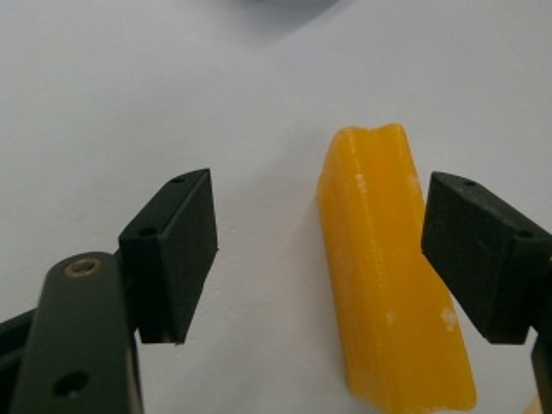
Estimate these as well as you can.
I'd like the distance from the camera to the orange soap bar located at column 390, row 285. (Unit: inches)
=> 5.1 inches
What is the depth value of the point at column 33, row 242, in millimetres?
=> 190 millimetres
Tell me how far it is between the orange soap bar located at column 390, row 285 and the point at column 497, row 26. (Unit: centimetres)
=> 24.6 centimetres
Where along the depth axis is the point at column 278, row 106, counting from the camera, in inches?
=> 9.0 inches
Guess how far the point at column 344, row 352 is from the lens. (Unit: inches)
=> 6.9 inches
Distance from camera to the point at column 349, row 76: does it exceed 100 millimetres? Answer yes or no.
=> Yes
